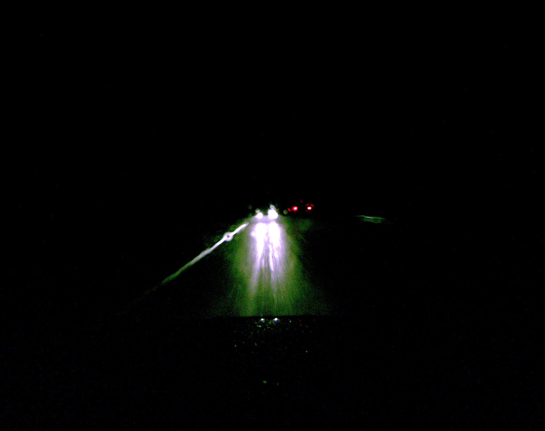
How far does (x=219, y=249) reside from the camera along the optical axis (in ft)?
29.2

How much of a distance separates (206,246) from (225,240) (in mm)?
2765

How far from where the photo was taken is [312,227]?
16.1m

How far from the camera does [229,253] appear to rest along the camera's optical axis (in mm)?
8067

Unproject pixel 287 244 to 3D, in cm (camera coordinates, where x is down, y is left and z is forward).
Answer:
(125, -65, 937)

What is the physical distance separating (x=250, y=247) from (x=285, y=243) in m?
1.53

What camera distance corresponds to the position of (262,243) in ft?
32.5

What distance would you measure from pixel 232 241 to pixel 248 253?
131 inches

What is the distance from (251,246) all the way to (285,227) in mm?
7513

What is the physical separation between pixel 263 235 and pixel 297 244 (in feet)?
11.8

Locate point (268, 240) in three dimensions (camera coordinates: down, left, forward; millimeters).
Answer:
(1217, 218, 10707)

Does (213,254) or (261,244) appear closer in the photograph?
(213,254)

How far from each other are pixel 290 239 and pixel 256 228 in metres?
6.60

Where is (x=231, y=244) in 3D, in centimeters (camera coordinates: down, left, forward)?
(136, 196, 1013)

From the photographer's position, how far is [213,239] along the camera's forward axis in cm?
1034

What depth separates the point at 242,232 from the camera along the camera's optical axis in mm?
14393

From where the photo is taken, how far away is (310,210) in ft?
74.9

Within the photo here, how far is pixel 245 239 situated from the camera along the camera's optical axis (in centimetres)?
1133

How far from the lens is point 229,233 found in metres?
13.0
